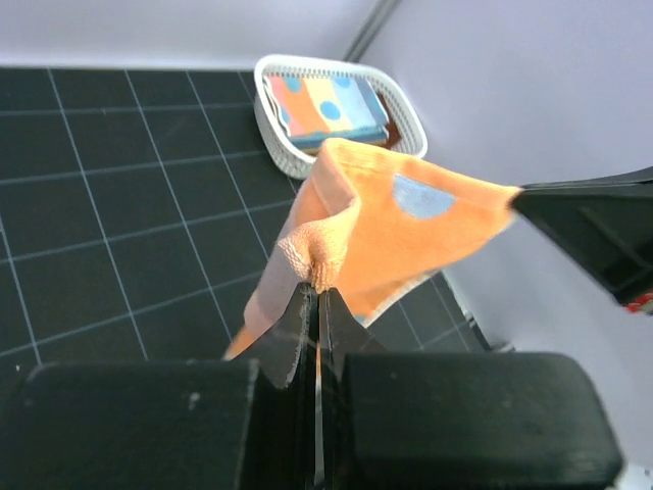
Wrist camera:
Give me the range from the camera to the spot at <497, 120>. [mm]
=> about 738 millimetres
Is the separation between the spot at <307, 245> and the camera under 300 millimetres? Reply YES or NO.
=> YES
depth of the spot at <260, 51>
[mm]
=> about 801 millimetres
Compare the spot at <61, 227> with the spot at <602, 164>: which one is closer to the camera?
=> the spot at <61, 227>
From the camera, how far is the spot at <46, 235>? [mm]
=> about 503 millimetres
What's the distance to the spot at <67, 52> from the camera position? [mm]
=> about 613 millimetres
